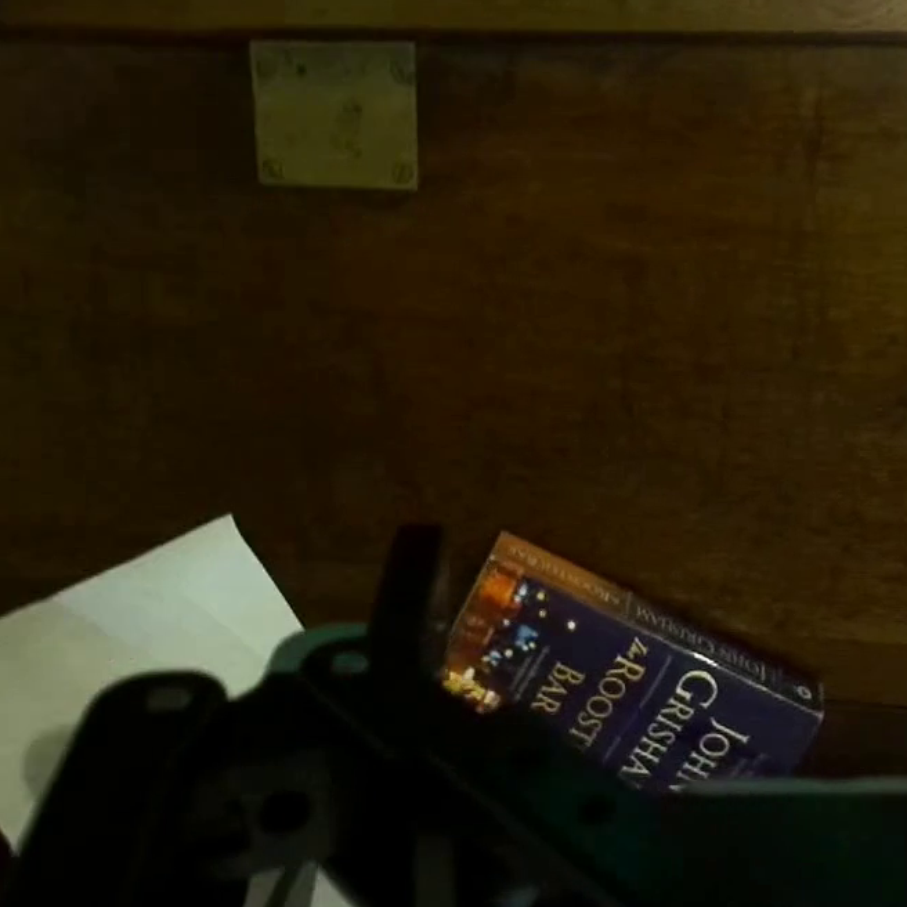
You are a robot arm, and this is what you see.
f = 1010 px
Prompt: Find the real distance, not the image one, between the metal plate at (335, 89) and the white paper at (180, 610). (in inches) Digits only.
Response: 11.9

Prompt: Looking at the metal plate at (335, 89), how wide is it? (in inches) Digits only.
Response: 3.1

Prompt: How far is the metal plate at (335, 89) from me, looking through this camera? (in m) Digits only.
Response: 0.476

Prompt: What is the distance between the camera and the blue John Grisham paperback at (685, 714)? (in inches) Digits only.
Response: 20.6

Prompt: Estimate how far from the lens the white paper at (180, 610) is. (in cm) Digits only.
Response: 57.7

